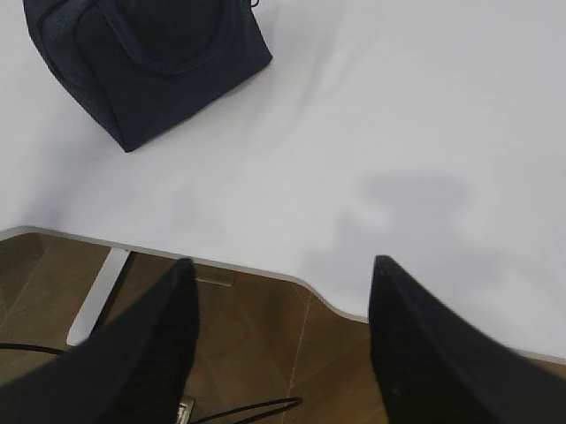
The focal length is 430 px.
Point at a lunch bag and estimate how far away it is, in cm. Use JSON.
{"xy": [146, 63], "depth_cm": 44.2}
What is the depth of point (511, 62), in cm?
54.4
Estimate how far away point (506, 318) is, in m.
0.377
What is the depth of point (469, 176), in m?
0.461
